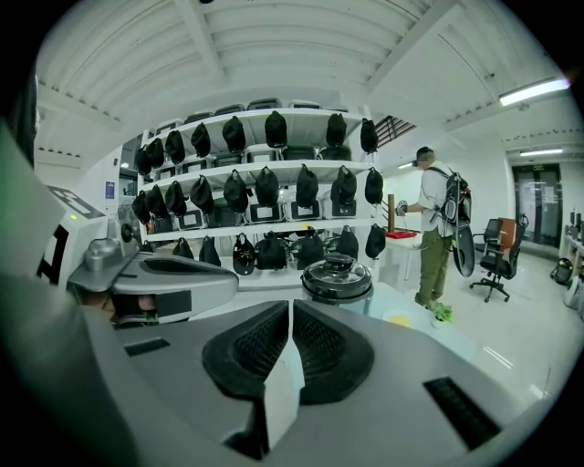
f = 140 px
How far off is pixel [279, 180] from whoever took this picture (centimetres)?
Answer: 131.0
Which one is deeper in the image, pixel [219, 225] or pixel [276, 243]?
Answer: pixel [219, 225]
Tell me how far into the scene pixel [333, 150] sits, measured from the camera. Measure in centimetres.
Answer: 102.6
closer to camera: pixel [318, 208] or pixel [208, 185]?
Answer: pixel [208, 185]
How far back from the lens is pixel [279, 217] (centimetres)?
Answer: 110.5
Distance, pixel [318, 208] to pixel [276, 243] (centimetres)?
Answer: 48.5
